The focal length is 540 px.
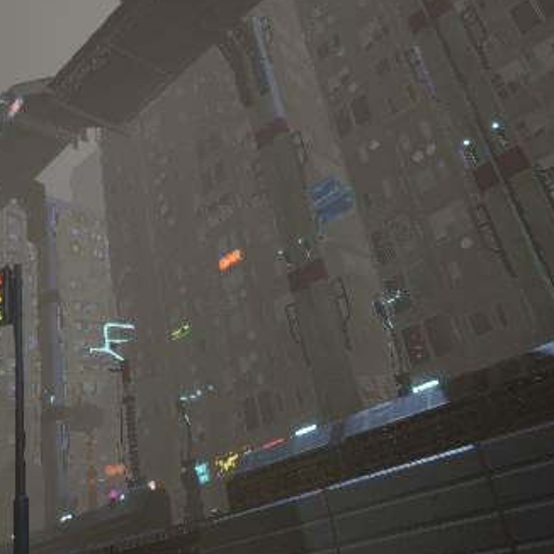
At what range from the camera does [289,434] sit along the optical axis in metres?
35.1

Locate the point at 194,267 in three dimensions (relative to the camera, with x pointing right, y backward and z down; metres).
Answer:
(-6.25, -43.49, -0.87)

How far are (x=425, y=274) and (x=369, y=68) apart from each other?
604 inches

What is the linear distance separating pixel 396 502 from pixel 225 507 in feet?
76.4

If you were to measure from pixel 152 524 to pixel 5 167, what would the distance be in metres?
31.5

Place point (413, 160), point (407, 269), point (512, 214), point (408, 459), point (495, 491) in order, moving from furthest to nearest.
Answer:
point (413, 160) > point (407, 269) > point (512, 214) > point (408, 459) > point (495, 491)

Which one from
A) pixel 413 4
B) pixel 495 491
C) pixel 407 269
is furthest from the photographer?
pixel 407 269

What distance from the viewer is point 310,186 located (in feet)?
142

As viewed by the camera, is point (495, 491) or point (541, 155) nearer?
point (495, 491)

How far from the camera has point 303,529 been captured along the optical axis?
19.8 meters

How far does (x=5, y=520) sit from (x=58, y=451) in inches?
1375

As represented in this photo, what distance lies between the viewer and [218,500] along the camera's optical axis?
127 feet

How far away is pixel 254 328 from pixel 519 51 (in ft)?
76.3

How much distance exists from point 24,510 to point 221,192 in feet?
87.4

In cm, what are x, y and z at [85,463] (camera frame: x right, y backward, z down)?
(-2426, -7460, 2380)

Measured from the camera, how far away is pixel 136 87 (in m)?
35.8

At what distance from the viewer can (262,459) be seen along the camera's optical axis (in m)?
22.6

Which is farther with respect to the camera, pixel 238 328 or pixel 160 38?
pixel 238 328

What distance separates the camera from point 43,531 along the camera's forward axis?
32697 mm

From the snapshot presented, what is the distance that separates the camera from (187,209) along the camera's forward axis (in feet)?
150

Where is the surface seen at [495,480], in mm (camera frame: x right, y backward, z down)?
(6378, -15543, 5843)

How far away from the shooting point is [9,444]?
2656 inches
